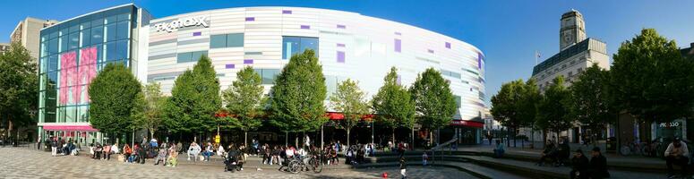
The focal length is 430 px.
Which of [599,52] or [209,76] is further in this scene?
[599,52]

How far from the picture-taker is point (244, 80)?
3562 cm

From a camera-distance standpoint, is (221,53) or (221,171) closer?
(221,171)

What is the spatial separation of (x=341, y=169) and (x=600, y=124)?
66.6 feet

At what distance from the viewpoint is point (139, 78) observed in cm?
4572

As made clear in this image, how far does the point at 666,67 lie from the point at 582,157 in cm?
1417

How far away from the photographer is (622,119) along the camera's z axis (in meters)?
34.8

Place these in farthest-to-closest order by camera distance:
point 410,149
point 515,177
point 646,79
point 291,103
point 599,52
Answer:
point 599,52
point 410,149
point 291,103
point 646,79
point 515,177

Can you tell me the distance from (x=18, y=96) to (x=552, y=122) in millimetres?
64160

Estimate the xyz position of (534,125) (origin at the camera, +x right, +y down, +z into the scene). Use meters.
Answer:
(18.38, 3.56, 41.88)

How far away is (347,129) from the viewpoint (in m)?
37.2

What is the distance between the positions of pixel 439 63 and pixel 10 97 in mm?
53583

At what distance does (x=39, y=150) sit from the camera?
41.7 meters

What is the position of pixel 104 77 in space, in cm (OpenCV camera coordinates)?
(-2261, -113, 3972)

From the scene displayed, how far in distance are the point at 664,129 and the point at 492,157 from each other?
21.1 m

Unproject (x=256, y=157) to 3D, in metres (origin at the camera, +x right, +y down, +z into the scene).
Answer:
(-6.91, 5.24, 32.59)

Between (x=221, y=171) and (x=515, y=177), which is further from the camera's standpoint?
(x=221, y=171)

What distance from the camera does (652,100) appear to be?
22203 mm

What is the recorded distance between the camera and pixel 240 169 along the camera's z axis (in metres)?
23.8

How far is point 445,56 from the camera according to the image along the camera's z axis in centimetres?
4841

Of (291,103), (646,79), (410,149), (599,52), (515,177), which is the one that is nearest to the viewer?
(515,177)

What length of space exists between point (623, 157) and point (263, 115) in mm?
25656

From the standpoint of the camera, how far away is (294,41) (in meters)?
41.3
